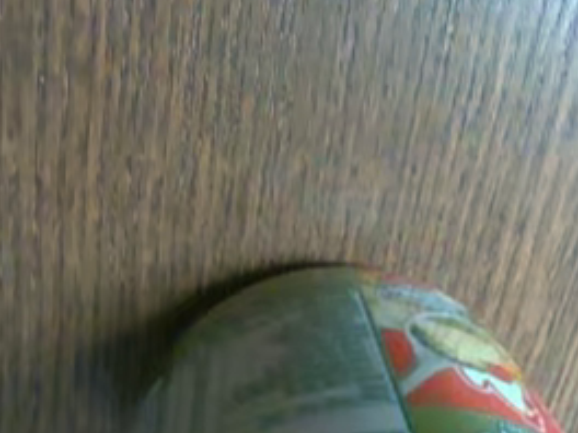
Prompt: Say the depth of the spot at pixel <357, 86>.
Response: About 10.5 cm from the camera.

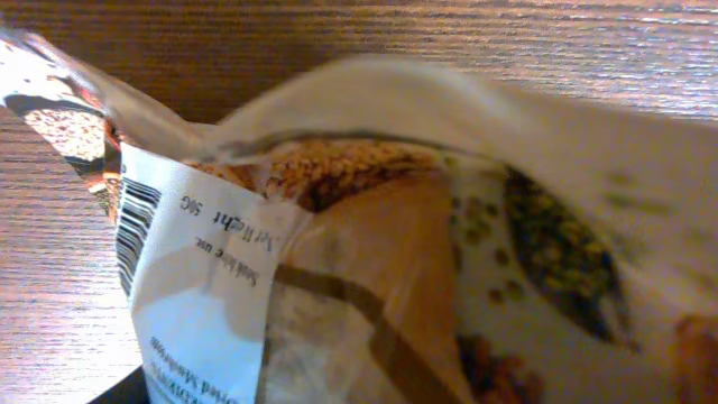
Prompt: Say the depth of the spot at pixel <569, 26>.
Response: About 6.4 cm from the camera.

